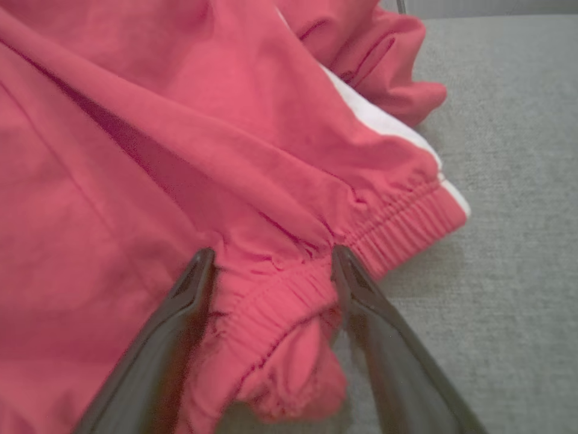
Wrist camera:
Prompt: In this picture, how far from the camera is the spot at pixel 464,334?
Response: 9 cm from the camera.

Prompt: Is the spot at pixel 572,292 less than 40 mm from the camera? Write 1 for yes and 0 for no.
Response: 0

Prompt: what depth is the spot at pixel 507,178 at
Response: Around 12 cm.

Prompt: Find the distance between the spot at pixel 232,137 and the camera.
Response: It's about 11 cm away.

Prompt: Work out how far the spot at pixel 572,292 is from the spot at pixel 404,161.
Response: Approximately 7 cm.

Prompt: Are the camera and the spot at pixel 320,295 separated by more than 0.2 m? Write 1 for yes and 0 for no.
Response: 0

